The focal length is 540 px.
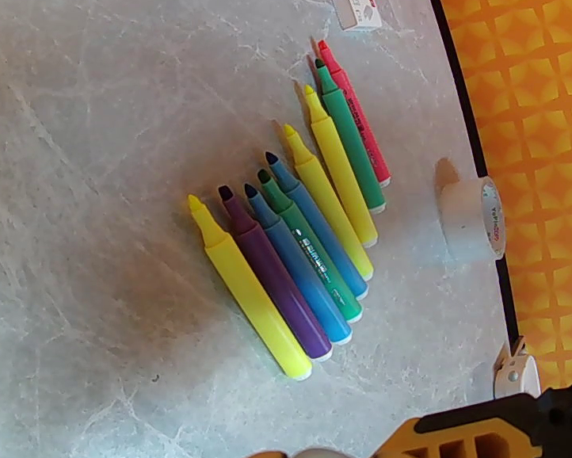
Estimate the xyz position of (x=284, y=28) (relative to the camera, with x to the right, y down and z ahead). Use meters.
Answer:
(-0.002, -0.139, 0.354)

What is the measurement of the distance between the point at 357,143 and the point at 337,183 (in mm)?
37

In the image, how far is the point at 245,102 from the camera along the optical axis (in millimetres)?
308

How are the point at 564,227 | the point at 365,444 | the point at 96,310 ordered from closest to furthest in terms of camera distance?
1. the point at 96,310
2. the point at 365,444
3. the point at 564,227

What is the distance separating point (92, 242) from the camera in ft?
0.707

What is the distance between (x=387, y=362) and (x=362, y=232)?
0.110m

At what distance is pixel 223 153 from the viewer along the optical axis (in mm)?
289

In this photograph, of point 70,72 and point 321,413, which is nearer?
point 70,72

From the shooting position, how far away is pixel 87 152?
21.9cm

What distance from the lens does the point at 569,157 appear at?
0.666 m

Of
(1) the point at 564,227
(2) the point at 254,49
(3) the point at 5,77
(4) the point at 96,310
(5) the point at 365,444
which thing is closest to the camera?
(3) the point at 5,77

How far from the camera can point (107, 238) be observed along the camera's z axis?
0.728ft

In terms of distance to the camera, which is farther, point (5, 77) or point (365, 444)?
point (365, 444)

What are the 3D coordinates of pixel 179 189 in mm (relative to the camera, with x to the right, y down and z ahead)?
(-53, -19, 260)

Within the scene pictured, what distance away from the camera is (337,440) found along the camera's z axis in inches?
13.10

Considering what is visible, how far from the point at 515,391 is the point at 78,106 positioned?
1.962ft

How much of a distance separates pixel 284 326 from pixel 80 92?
6.30 inches

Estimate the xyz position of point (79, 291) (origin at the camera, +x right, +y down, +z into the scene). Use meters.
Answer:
(-0.085, 0.026, 0.207)

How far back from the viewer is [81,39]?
0.722 feet

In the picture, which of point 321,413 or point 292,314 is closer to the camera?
point 292,314

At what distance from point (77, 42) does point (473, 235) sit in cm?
41.9

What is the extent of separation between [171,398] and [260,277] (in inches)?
3.31

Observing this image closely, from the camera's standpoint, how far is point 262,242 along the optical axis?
11.10 inches
